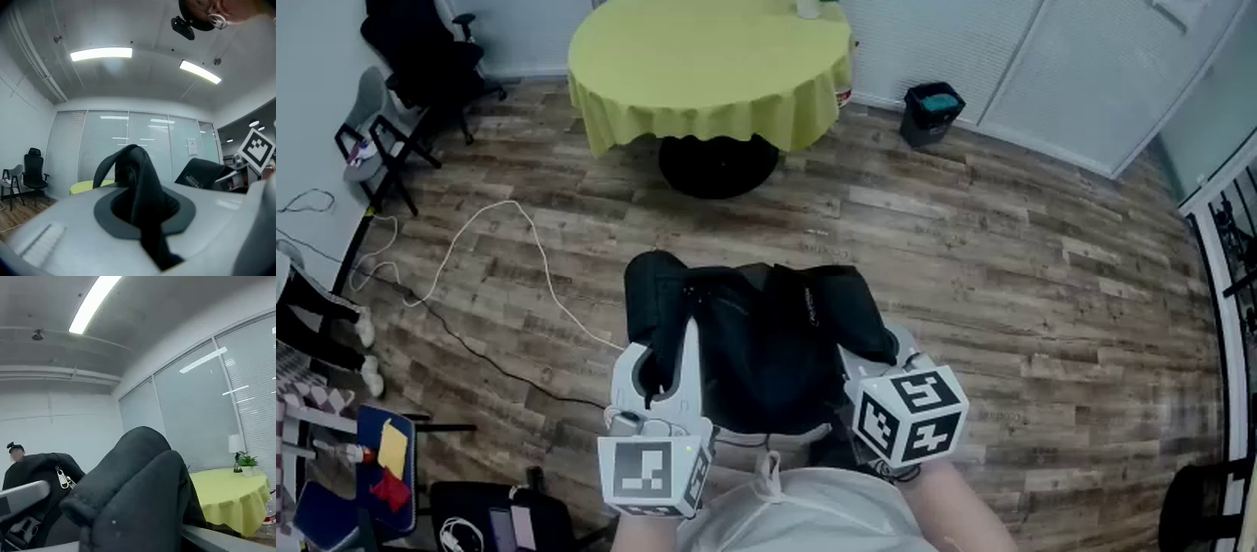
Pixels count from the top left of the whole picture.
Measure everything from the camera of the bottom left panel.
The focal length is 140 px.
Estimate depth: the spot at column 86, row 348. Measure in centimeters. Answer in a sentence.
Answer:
The camera is separated from the spot at column 86, row 348 by 285.4 centimeters.
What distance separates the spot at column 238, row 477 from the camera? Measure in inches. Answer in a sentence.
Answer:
Measured from the camera, the spot at column 238, row 477 is 36.9 inches away.
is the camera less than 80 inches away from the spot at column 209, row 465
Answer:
yes
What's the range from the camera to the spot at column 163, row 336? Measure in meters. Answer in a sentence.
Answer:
Along the camera's viewing axis, the spot at column 163, row 336 is 2.386 meters out.
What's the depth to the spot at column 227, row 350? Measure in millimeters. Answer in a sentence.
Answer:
The range from the camera to the spot at column 227, row 350 is 1558 millimeters.
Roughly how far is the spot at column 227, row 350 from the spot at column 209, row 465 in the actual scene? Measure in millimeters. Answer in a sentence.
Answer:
The distance of the spot at column 227, row 350 from the spot at column 209, row 465 is about 1549 millimeters.
